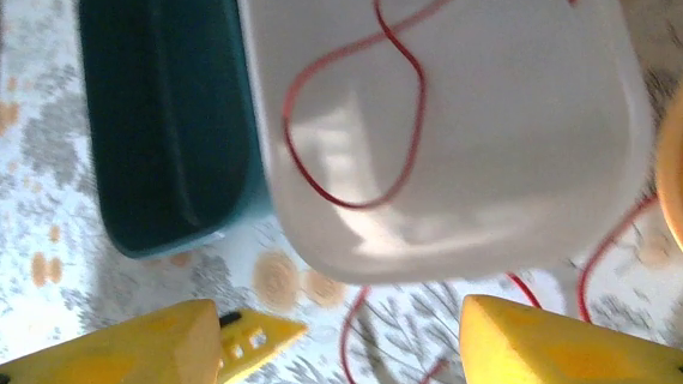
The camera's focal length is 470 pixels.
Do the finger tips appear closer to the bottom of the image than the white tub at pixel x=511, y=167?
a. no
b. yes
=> b. yes
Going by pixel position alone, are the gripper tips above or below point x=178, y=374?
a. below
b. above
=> b. above
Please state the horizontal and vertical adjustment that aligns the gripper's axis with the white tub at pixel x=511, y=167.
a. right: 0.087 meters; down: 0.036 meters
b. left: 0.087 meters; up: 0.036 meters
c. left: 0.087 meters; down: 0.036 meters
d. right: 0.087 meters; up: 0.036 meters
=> a. right: 0.087 meters; down: 0.036 meters
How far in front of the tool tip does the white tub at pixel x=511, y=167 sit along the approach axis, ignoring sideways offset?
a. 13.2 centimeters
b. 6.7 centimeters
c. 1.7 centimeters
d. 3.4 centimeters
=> a. 13.2 centimeters
